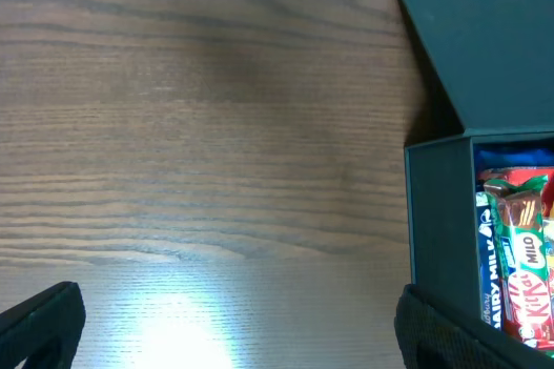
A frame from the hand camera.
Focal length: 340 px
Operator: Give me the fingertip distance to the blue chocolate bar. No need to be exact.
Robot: 26 centimeters
